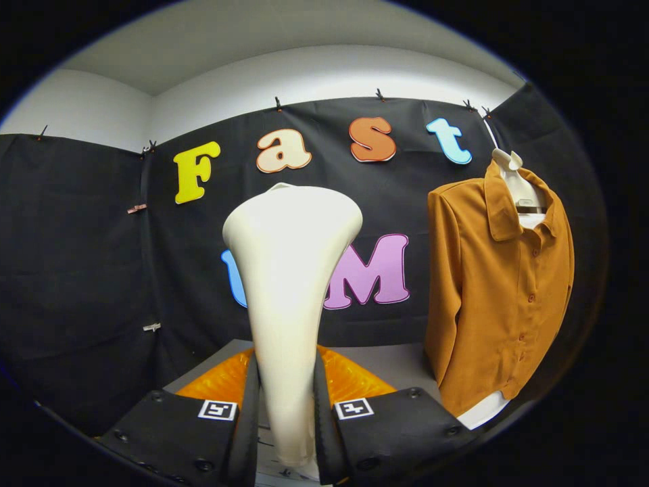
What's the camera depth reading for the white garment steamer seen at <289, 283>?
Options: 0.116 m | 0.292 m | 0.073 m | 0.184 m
0.116 m
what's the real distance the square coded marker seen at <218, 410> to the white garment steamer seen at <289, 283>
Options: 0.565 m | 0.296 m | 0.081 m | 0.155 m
0.081 m
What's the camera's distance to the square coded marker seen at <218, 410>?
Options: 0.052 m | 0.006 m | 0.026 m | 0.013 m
0.052 m
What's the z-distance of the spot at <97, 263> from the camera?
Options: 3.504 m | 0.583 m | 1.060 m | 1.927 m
0.583 m
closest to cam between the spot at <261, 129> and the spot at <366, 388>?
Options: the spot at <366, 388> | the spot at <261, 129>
the spot at <366, 388>
